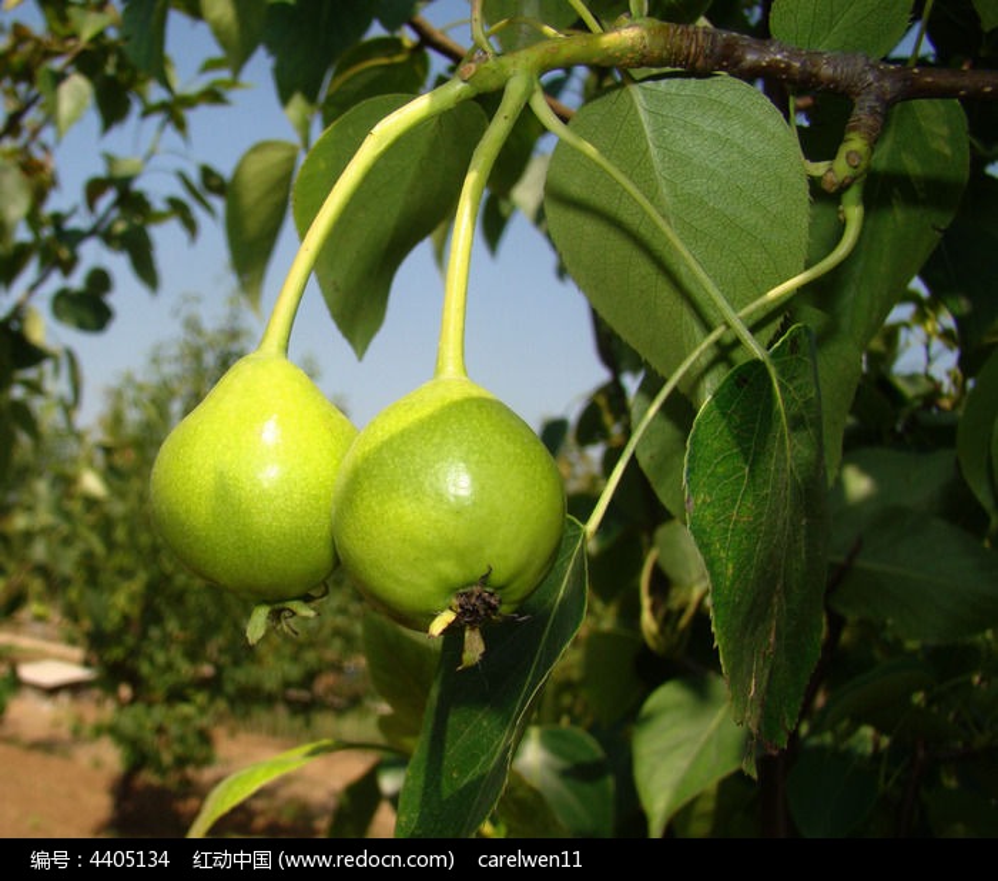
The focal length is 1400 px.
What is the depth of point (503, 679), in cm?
24.6
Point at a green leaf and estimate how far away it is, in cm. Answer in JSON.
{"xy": [763, 529], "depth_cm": 22.5}
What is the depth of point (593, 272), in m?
0.273
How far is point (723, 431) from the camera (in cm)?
22.2
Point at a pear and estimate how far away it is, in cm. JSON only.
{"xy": [446, 508], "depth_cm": 21.0}
